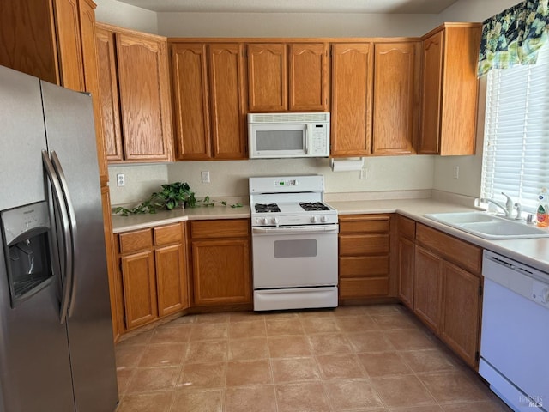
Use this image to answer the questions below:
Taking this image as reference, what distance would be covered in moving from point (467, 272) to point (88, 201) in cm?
212

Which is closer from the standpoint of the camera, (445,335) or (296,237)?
(445,335)

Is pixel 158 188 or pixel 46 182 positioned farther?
pixel 158 188

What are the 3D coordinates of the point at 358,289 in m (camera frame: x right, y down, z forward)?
(0.75, 0.75, 3.28)

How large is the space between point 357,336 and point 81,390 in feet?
6.26

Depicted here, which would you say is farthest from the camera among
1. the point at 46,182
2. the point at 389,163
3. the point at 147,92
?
the point at 389,163

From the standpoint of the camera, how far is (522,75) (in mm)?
2529

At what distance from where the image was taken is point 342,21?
3.52 meters

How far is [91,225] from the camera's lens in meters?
1.70

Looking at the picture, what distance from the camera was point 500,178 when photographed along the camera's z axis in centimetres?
278

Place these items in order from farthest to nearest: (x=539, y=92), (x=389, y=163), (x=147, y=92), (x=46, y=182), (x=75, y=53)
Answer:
(x=389, y=163), (x=147, y=92), (x=539, y=92), (x=75, y=53), (x=46, y=182)

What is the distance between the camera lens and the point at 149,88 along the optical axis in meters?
3.01

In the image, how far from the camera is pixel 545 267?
5.27ft

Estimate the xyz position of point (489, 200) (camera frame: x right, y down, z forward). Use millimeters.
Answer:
(1495, -39, 2551)

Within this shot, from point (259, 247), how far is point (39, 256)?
6.30 ft

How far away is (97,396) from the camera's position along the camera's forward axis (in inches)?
69.2

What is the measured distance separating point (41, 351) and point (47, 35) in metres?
1.39

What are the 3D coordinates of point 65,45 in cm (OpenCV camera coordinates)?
(-103, -79, 181)

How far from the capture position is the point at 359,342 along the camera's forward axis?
2711mm

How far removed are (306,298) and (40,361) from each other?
222cm

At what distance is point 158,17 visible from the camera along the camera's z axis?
11.1ft

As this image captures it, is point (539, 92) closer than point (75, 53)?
No

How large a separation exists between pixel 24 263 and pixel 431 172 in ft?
11.7
